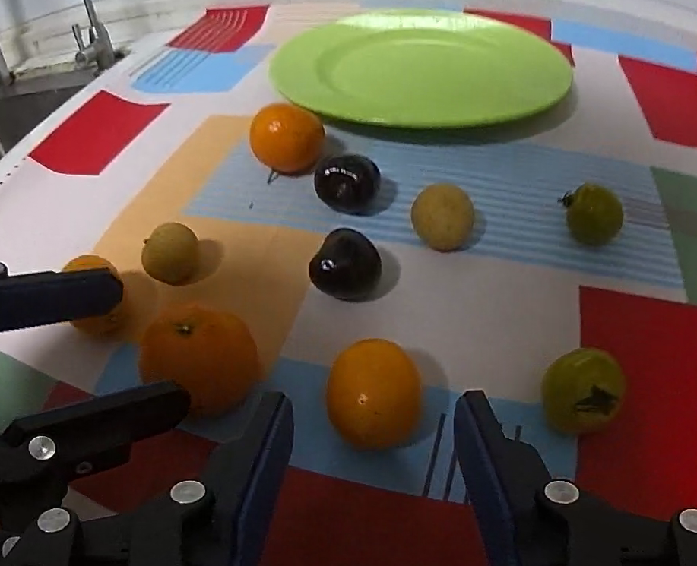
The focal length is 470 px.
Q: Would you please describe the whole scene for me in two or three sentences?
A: Several small round fruits in orange, dark purple-black, tan and green are spread over a colourful patchwork-patterned surface. An empty green plate sits behind them, with part of a sink and tap at the upper left. Black gripper fingers reach in from the bottom and left of the view, with an orange fruit between the two at the bottom.
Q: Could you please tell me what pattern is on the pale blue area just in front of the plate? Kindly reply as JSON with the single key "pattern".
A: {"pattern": "stripes"}
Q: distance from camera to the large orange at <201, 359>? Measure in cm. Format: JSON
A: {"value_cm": 14}
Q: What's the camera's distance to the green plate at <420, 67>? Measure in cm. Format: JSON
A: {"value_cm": 32}
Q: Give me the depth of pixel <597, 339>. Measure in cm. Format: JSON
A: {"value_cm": 16}
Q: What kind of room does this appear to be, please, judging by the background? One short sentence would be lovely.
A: It looks like a kitchen, as there is a sink with a metal tap in the background.
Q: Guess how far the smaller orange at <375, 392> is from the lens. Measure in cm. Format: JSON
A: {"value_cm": 13}
